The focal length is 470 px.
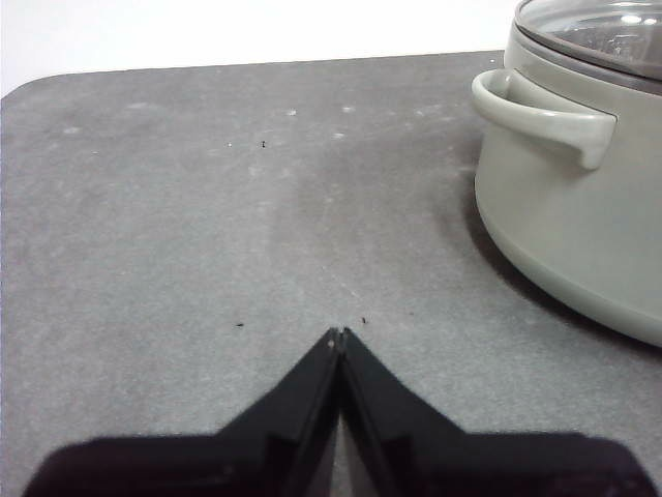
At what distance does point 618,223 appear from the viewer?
20.9cm

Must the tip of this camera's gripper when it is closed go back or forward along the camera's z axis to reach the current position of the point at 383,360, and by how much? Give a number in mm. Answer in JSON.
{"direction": "forward", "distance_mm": 124}

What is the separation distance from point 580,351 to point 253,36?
597 mm

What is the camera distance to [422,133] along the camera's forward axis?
0.475 metres

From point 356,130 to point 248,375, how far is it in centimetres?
31.2

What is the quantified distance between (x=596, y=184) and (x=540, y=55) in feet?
0.231

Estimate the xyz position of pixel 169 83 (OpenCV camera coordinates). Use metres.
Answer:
(-0.222, -0.217, 0.619)

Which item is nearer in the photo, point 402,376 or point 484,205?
point 402,376

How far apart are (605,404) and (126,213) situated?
13.34 inches

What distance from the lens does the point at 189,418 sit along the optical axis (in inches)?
8.75

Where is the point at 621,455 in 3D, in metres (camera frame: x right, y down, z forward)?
(0.032, 0.024, 0.054)

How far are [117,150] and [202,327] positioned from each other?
10.66 inches

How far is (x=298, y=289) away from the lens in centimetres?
29.2

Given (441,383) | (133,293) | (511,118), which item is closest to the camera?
(511,118)

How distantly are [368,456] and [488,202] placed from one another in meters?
0.239

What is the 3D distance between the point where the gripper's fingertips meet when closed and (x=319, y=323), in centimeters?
14.7

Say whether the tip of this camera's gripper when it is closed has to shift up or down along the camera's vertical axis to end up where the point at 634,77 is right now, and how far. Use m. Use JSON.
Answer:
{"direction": "up", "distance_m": 0.098}

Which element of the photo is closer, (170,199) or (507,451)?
(507,451)

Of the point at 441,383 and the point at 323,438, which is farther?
the point at 441,383

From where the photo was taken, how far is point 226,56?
67.4 centimetres

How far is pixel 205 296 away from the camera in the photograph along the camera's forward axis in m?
0.289

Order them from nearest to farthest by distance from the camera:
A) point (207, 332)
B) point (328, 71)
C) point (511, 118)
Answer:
point (511, 118) < point (207, 332) < point (328, 71)

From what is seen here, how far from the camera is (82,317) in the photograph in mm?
276

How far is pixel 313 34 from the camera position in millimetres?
668

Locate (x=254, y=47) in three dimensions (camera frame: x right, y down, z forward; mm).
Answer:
(-119, -287, 670)

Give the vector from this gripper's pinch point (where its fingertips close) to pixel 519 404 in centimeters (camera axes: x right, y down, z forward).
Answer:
(8.5, 4.4, 10.1)

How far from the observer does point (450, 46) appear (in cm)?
69.7
